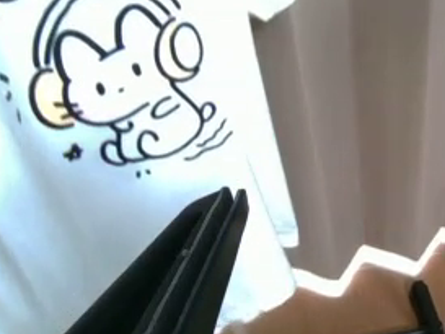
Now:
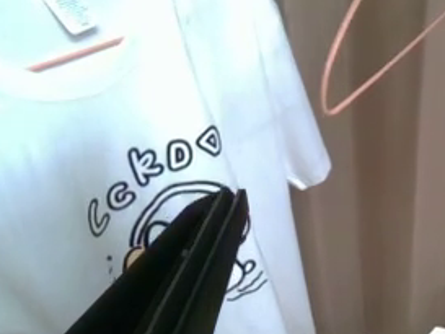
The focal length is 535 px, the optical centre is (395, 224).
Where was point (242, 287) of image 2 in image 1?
[201, 141]
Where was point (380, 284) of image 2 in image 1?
[381, 173]
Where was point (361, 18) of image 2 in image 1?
out of view
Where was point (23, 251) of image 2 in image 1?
out of view
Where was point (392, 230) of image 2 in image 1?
[394, 103]
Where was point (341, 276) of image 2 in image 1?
[335, 160]
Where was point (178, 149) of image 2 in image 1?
out of view
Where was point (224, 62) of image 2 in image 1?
out of view
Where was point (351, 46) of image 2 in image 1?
out of view
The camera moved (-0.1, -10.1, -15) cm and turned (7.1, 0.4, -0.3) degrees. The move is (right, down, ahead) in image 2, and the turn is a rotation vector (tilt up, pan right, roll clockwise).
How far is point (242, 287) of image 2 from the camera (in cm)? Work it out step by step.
In image 1: (201, 141)
Lens distortion: small
Without the rotation = (201, 141) rotated by (-7.1, -0.4, 0.3) degrees = (199, 207)
Shift in y = 207 - 287 = -80 px
Pixels from centre = 207 - 224 = -17 px
Depth = (focal length · move down - pixels from centre · move ahead) / shift = (535 · (-10.1) - (-17) · (-15)) / (-80) = (-5403.5 - 255) / (-80) = -5658.5 / (-80) = 70.7 cm
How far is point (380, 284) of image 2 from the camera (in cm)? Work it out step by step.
In image 1: (381, 173)
Lens distortion: small
Without the rotation = (381, 173) rotated by (-7.1, -0.4, 0.3) degrees = (377, 239)
Shift in y = 239 - 284 = -45 px
Pixels from centre = 239 - 224 = 15 px
Depth = (focal length · move down - pixels from centre · move ahead) / shift = (535 · (-10.1) - 15 · (-15)) / (-45) = (-5403.5 - (-225)) / (-45) = -5178.5 / (-45) = 115.1 cm
